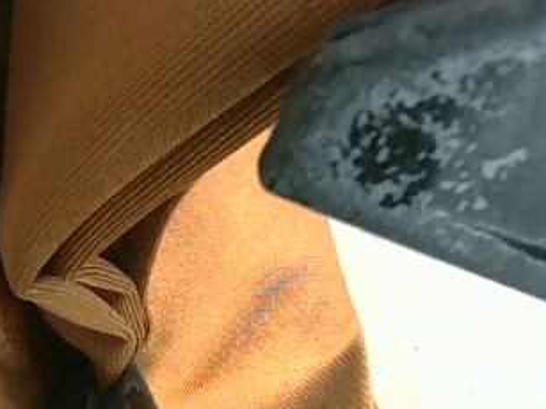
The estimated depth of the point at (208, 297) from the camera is 15.8 cm.
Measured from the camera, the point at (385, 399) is 26.6 cm away.
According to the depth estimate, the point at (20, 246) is 9.8 cm from the camera.
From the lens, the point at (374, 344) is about 24.9 cm away.
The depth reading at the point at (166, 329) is 14.8 cm.
